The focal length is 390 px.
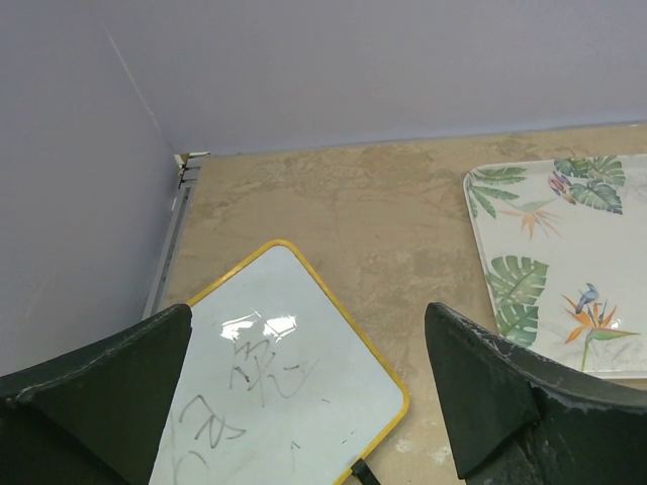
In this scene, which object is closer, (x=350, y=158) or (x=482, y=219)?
(x=482, y=219)

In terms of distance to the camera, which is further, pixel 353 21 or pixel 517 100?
pixel 517 100

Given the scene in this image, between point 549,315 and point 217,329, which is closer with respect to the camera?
point 217,329

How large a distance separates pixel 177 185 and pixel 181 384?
1.408ft

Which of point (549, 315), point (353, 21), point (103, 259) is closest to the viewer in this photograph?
point (549, 315)

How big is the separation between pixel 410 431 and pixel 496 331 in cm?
14.7

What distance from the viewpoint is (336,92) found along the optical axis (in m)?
0.597

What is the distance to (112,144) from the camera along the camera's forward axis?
0.516 m

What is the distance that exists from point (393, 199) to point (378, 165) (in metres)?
0.074

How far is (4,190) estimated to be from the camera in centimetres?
35.1

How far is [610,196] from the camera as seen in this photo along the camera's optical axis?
52.2 centimetres

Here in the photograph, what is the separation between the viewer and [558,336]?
0.423m

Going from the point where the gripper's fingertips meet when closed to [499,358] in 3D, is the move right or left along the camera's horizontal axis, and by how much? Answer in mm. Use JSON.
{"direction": "right", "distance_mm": 47}

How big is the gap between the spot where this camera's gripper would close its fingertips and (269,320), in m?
0.217

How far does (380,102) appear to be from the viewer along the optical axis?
610mm

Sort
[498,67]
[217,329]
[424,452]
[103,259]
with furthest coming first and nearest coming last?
1. [498,67]
2. [103,259]
3. [424,452]
4. [217,329]

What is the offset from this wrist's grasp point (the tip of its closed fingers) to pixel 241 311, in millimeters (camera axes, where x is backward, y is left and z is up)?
(-201, 70, -34)

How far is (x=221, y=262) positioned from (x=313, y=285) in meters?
0.209

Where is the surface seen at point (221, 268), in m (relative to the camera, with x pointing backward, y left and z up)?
(-0.530, 0.144, -0.030)

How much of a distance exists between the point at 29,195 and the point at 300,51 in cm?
37.6

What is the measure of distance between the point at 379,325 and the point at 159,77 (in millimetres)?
476

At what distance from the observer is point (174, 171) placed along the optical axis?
682mm

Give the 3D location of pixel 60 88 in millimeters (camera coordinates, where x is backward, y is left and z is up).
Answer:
(-430, 297, 174)

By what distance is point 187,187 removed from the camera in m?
0.649

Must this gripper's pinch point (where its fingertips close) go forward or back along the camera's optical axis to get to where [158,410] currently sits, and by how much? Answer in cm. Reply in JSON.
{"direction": "back", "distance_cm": 3.0}

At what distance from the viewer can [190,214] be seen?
0.595 meters

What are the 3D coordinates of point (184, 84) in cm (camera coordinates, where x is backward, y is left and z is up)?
(-58.6, 21.6, 24.2)
